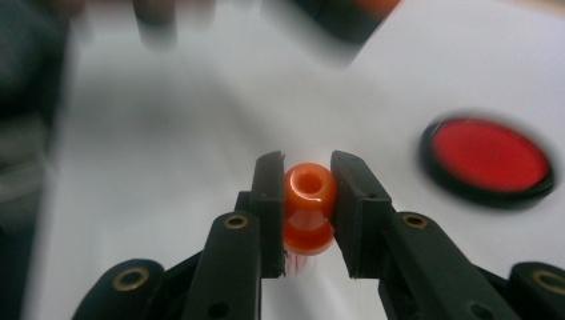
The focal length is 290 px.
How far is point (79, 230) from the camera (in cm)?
15.9
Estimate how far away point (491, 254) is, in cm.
13.7
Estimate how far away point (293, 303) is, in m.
0.126
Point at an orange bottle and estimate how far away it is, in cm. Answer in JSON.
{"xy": [311, 186], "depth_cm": 9.2}
